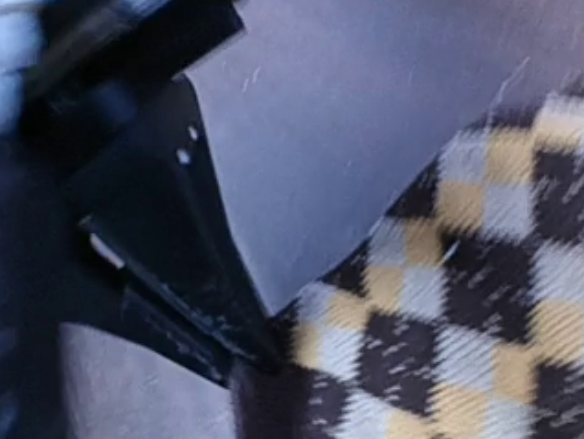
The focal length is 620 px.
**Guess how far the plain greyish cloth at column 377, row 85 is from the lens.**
8.0 in

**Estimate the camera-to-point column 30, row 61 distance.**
4.0 in

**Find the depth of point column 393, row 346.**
5.7 in

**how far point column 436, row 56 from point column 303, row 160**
2.2 in

